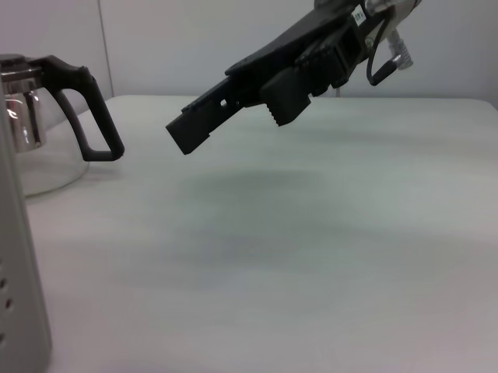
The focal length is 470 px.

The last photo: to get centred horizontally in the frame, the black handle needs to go right.
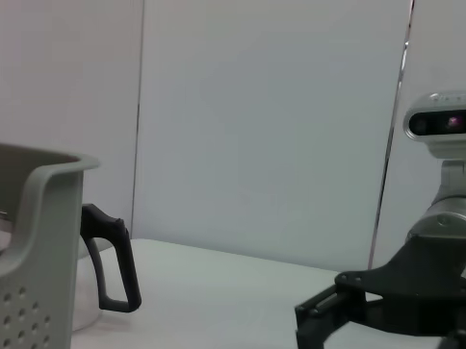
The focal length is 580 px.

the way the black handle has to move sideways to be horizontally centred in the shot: right.
